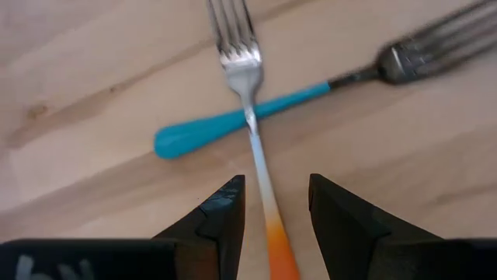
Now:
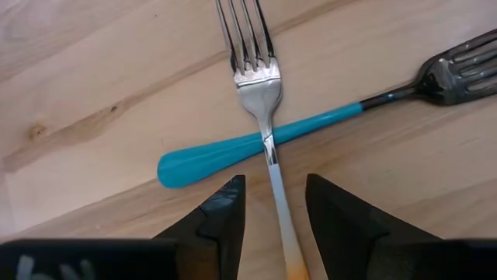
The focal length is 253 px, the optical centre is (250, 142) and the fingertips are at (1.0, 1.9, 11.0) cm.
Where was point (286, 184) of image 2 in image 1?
[266, 154]
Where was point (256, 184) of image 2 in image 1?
[238, 154]
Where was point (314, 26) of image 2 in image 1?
[288, 18]
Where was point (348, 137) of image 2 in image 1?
[318, 112]
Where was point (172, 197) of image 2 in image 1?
[166, 167]
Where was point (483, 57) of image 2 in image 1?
[426, 45]
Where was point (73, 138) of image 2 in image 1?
[74, 117]
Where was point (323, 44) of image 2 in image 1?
[297, 34]
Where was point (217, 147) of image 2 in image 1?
[206, 123]
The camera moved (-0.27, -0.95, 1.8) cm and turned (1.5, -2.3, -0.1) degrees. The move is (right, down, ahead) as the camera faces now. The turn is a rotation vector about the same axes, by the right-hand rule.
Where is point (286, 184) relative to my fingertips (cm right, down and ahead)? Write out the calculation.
Match in image 1: (266, 154)
Lens distortion: small
Without the rotation = (266, 154) rotated by (-1.5, 2.3, 0.1) degrees = (276, 161)
Parallax in y = 161 - 184 = -23 px
Pixels from centre = 161 - 142 = 19 px
Depth = (focal length × move down - pixels from centre × move ahead) / parallax = (253 × (-0.95) - 19 × 1.8) / (-23) = (-240.35 - 34.2) / (-23) = -274.55 / (-23) = 11.9 cm
Right of the camera = (x - centre x) × depth / focal length = (286 - 250) × 11.9 / 253 = 1.7 cm
Down from the camera = (y - centre y) × depth / focal length = (184 - 142) × 11.9 / 253 = 2.0 cm
From the fingertips = (right, down, depth) - fingertips = (1.7, 2.0, 11.9) - (1.0, 1.9, 11.0) = (0.7, 0.1, 0.9) cm
Between the fingers? maybe
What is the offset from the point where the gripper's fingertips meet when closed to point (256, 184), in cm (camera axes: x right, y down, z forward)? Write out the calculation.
Match in image 1: (238, 154)
Lens distortion: small
Without the rotation = (238, 154) rotated by (-1.5, 2.3, 0.1) degrees = (248, 161)
Parallax in y = 161 - 184 = -23 px
Pixels from centre = 161 - 142 = 19 px
Depth = (focal length × move down - pixels from centre × move ahead) / parallax = (253 × (-0.95) - 19 × 1.8) / (-23) = (-240.35 - 34.2) / (-23) = -274.55 / (-23) = 11.9 cm
Right of the camera = (x - centre x) × depth / focal length = (256 - 250) × 11.9 / 253 = 0.3 cm
Down from the camera = (y - centre y) × depth / focal length = (184 - 142) × 11.9 / 253 = 2.0 cm
From the fingertips = (right, down, depth) - fingertips = (0.3, 2.0, 11.9) - (1.0, 1.9, 11.0) = (-0.7, 0.1, 0.9) cm
Between the fingers? maybe
